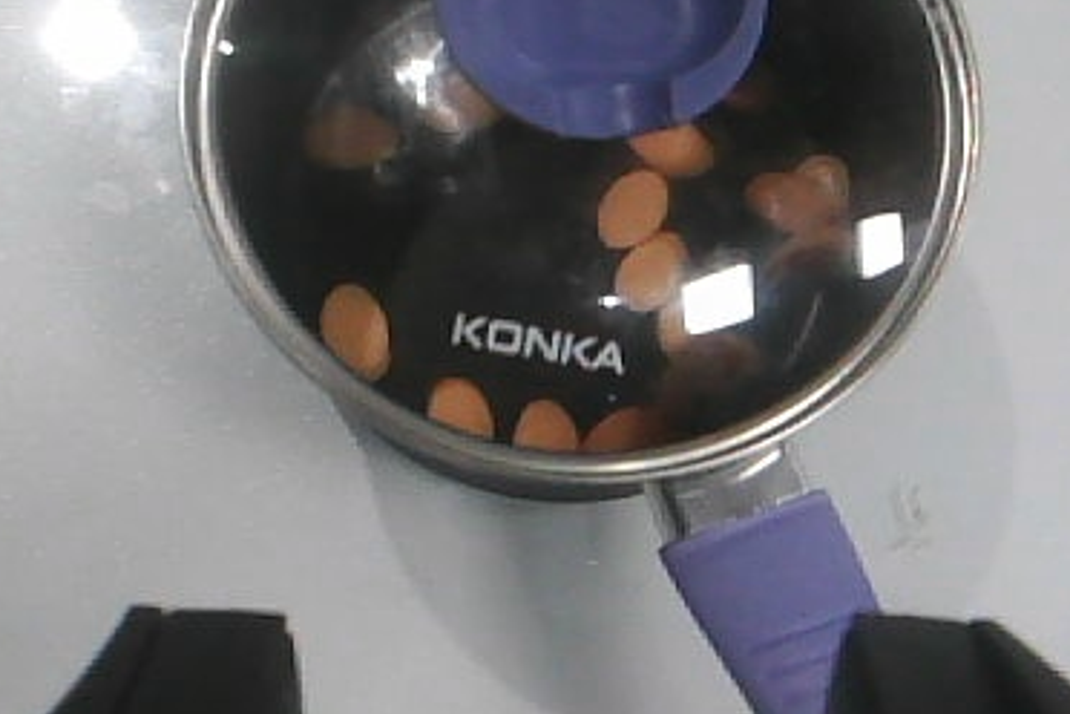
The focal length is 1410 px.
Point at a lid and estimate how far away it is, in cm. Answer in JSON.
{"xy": [556, 312], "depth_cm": 37.8}
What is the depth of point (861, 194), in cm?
34.7
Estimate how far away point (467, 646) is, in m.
0.37
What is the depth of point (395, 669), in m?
0.37
